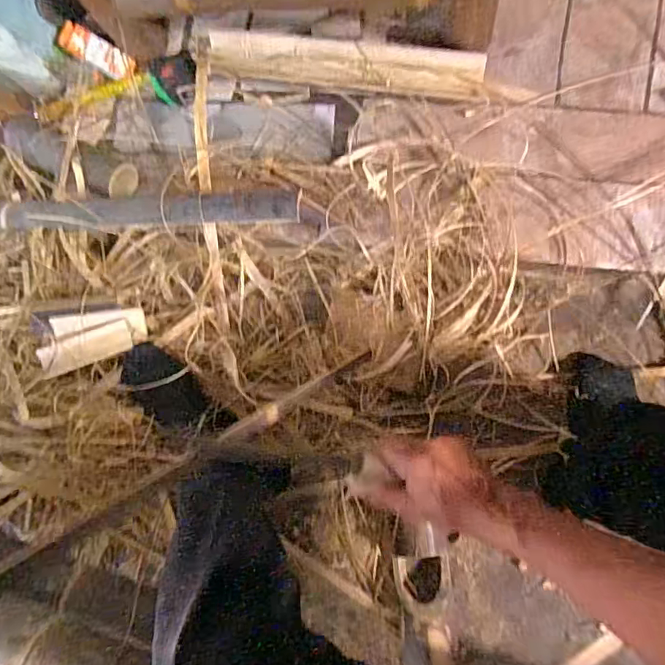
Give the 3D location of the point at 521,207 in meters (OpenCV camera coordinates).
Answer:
(0.275, -0.182, 0.742)

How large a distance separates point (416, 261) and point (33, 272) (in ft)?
2.04

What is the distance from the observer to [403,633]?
724mm

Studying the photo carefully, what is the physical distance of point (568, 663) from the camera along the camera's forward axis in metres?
0.72

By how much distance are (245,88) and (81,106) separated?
31.0 cm

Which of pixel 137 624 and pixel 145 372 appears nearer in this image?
pixel 137 624

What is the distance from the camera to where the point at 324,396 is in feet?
2.52

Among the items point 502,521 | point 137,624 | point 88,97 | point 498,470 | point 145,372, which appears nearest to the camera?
point 502,521

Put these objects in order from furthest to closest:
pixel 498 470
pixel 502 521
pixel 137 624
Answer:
pixel 498 470 → pixel 137 624 → pixel 502 521

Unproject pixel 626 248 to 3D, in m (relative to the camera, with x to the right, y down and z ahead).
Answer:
(0.411, -0.117, 0.713)

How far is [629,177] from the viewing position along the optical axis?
2.338 ft

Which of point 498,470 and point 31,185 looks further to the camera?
point 31,185

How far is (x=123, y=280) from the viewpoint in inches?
32.28

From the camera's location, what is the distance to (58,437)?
2.510 ft

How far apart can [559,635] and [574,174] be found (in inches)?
25.99

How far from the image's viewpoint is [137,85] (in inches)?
34.22

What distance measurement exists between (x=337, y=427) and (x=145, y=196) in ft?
1.66

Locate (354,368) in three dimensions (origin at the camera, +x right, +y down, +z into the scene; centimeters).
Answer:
(3.3, 5.4, 76.1)

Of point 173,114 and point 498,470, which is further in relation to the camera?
point 173,114

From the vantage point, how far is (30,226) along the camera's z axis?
2.721 ft

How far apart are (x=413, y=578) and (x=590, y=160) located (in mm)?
653

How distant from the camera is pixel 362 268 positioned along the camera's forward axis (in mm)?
813

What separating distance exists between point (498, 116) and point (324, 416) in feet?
1.71
